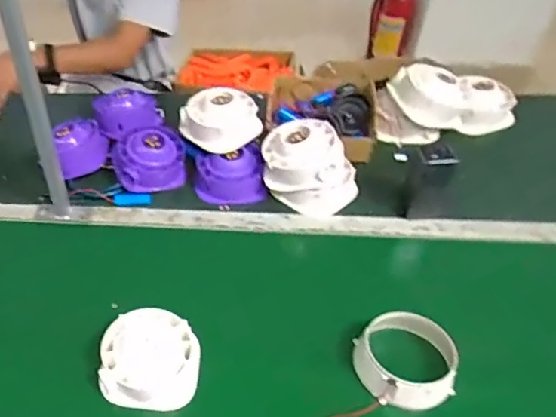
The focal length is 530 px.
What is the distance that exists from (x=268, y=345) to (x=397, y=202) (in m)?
0.415

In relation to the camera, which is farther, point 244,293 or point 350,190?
point 244,293

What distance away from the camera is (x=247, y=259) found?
1137mm

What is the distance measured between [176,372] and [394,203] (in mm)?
501

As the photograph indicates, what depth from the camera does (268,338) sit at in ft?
3.820

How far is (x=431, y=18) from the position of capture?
2.486m

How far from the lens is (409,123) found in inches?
44.53

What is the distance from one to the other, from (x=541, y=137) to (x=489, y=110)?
29.5 cm

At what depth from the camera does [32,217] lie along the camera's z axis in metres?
0.938

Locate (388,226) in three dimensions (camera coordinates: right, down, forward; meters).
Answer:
(0.178, 0.032, 0.968)

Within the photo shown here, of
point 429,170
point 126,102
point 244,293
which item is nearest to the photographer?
point 429,170

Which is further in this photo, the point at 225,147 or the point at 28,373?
the point at 28,373

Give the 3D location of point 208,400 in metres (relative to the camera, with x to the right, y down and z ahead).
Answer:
(-0.159, 0.440, 1.203)

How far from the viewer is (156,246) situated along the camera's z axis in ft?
3.892

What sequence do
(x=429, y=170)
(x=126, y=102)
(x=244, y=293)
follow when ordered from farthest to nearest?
(x=244, y=293) > (x=126, y=102) > (x=429, y=170)

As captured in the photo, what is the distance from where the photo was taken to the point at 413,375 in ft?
2.674

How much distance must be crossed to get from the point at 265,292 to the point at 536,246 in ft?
1.573

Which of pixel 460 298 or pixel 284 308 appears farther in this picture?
pixel 284 308

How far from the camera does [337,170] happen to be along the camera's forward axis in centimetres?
95.6

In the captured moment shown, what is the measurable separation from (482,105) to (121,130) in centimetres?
70.8

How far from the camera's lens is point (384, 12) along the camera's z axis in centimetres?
262.1

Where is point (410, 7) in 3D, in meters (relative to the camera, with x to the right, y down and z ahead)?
(0.549, -0.870, 2.545)

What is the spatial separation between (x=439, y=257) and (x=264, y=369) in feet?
1.488
